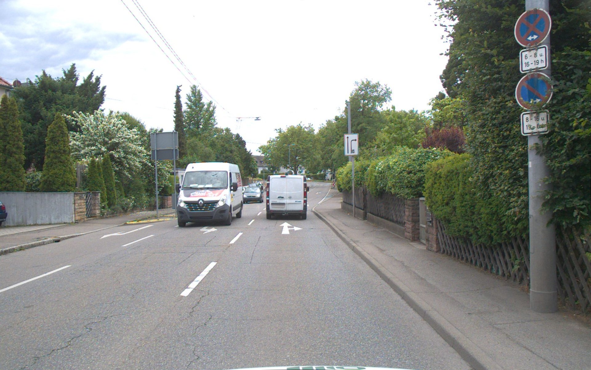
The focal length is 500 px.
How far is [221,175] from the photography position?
20.8m

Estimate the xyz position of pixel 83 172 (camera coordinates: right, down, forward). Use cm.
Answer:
(-1061, -43, 2434)

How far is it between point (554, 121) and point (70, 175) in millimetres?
20837

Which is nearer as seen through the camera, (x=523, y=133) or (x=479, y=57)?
(x=523, y=133)

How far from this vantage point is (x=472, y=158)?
7.43 meters

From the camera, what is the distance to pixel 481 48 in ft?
21.4

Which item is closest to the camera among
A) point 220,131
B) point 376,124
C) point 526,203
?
point 526,203

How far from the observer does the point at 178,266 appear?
913 centimetres

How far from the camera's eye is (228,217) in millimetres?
19154

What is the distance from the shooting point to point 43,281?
8.01 m

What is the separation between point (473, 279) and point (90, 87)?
3426cm

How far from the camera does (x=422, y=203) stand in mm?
11892

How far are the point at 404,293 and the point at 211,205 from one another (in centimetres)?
1298

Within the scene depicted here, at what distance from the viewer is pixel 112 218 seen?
24.0m

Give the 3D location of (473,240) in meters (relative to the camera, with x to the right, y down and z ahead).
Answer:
(2.85, 0.92, 8.16)

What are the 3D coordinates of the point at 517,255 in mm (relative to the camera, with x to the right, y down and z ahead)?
(2947, 946, 6736)

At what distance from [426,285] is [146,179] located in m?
25.3

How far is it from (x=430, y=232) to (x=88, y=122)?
23642mm

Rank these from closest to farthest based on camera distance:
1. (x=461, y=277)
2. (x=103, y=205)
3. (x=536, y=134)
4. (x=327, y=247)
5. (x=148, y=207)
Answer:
(x=536, y=134)
(x=461, y=277)
(x=327, y=247)
(x=103, y=205)
(x=148, y=207)

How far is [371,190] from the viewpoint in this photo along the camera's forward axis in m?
16.8

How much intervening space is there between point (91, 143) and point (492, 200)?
2502 centimetres

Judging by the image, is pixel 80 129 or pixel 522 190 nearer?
pixel 522 190

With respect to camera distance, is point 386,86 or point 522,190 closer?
point 522,190
